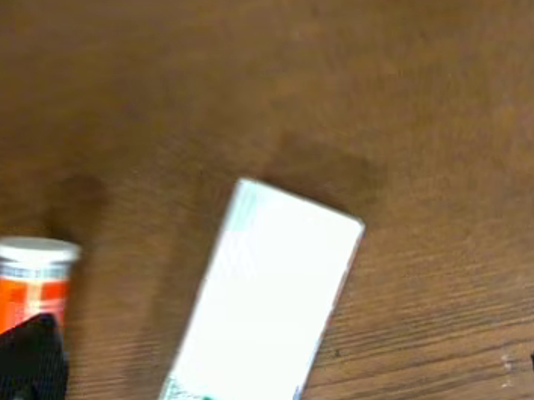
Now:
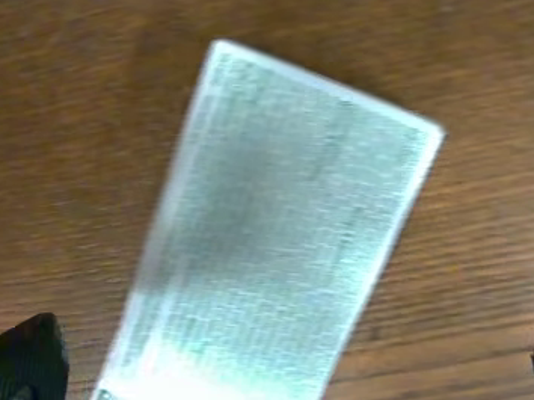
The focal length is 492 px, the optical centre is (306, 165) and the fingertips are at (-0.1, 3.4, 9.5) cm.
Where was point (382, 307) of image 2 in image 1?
[340, 335]
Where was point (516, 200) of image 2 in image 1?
[416, 265]
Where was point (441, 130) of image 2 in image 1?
[368, 225]
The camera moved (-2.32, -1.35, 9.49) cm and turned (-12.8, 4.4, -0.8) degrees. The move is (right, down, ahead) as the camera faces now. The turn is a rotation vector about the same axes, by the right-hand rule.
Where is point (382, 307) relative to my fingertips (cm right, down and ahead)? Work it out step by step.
Same point in image 1: (340, 335)
Lens distortion: small
With the camera's turn undone = (340, 335) rotated by (12.8, -4.4, 0.8) degrees = (300, 219)
Disparity in y = 219 - 307 = -88 px
Pixels from centre = 219 - 165 = 54 px
Depth = (focal length * move down - pixels from centre * move ahead) / disparity = (492 * (-1.35) - 54 * 9.49) / (-88) = (-664.2 - 512.46) / (-88) = -1176.66 / (-88) = 13.4 cm
Right of the camera = (x - centre x) * depth / focal length = (382 - 306) * 13.4 / 492 = 2.1 cm
Down from the camera = (y - centre y) * depth / focal length = (307 - 165) * 13.4 / 492 = 3.9 cm
From the fingertips = (right, down, depth) - fingertips = (2.1, 3.9, 13.4) - (-0.1, 3.4, 9.5) = (2.2, 0.5, 3.9) cm
Between the fingers? no
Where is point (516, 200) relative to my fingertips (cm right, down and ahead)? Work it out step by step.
Same point in image 1: (416, 265)
Lens distortion: small
With the camera's turn undone = (416, 265) rotated by (12.8, -4.4, 0.8) degrees = (374, 154)
Disparity in x = 374 - 516 = -142 px
Pixels from centre = 374 - 306 = 68 px
Depth = (focal length * move right - pixels from centre * move ahead) / disparity = (492 * (-2.32) - 68 * 9.49) / (-142) = (-1141.44 - 645.32) / (-142) = -1786.76 / (-142) = 12.6 cm
Right of the camera = (x - centre x) * depth / focal length = (516 - 306) * 12.6 / 492 = 5.4 cm
Down from the camera = (y - centre y) * depth / focal length = (200 - 165) * 12.6 / 492 = 0.9 cm
From the fingertips = (right, down, depth) - fingertips = (5.4, 0.9, 12.6) - (-0.1, 3.4, 9.5) = (5.5, -2.5, 3.1) cm
Between the fingers? no
